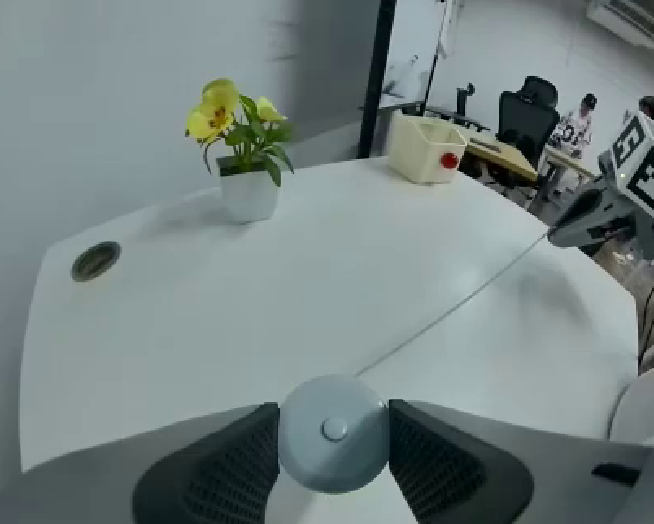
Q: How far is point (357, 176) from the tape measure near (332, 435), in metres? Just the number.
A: 0.427
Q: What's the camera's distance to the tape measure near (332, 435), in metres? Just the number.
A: 0.083
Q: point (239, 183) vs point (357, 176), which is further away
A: point (357, 176)
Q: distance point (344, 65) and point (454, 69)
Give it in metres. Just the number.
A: 3.659
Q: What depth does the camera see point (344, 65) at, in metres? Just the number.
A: 0.958
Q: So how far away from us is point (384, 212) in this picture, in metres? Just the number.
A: 0.354
